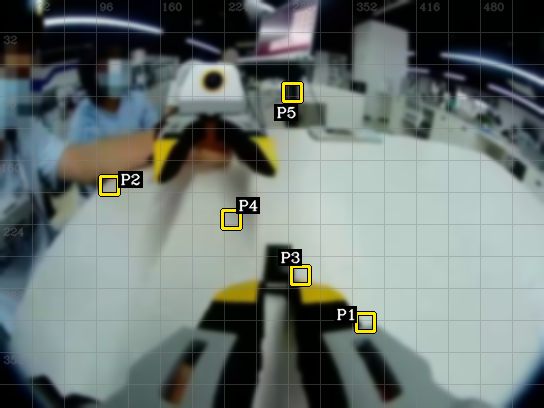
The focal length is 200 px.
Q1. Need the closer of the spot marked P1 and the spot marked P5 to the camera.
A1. spot marked P1

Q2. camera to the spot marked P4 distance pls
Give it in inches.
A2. 7.5

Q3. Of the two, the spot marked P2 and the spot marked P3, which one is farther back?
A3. spot marked P2

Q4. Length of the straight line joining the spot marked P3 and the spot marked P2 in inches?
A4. 13.6

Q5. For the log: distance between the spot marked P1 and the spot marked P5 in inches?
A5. 30.3

